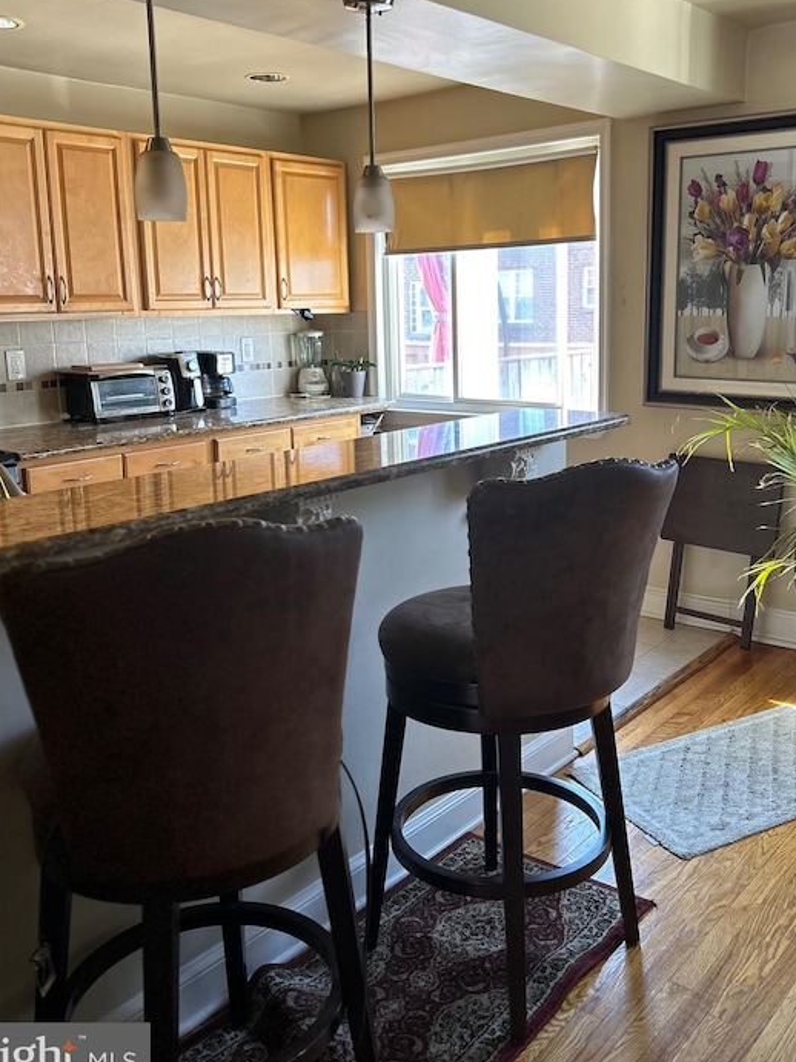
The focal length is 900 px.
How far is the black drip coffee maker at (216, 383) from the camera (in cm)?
459.8
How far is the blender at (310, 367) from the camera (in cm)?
521.5
